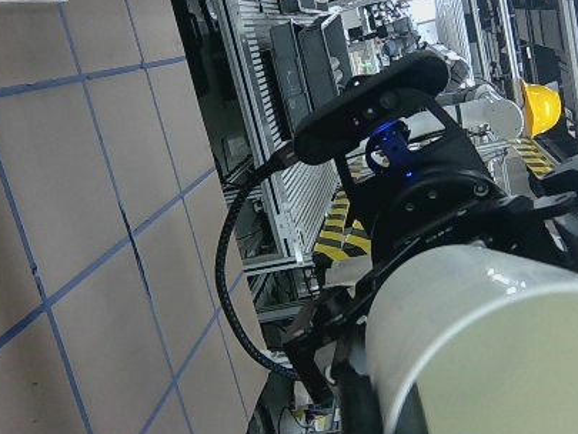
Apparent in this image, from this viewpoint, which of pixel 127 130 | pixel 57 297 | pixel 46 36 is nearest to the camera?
pixel 57 297

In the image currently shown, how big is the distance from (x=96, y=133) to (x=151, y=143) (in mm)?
184

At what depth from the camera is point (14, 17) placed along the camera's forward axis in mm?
805

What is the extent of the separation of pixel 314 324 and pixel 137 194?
0.832 m

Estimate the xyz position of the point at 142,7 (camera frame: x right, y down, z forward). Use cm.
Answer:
(-26.6, -37.9, 119.7)

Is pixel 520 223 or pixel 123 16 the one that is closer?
pixel 520 223

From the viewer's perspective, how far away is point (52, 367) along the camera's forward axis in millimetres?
763

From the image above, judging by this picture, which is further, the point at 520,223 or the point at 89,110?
the point at 89,110

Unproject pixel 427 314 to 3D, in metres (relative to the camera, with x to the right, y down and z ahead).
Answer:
(0.034, 0.024, 0.161)

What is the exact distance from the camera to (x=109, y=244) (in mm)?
931

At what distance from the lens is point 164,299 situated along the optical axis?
3.530 ft

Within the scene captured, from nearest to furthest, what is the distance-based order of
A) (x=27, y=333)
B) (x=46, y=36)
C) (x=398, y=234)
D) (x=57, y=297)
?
1. (x=398, y=234)
2. (x=27, y=333)
3. (x=57, y=297)
4. (x=46, y=36)

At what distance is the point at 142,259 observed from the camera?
102.1 cm

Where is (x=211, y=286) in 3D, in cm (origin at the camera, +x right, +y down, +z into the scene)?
(-14.8, 13.3, 129.5)

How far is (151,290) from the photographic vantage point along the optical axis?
1.035 m

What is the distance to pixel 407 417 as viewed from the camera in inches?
5.40

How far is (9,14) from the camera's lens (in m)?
0.796

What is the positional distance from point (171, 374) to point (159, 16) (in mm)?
674

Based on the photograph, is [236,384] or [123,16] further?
[236,384]

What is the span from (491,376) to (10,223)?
2.112 ft

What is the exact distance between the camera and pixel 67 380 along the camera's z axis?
0.786 metres

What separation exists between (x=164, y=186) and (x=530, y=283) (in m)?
1.044

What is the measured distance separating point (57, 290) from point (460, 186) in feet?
2.034
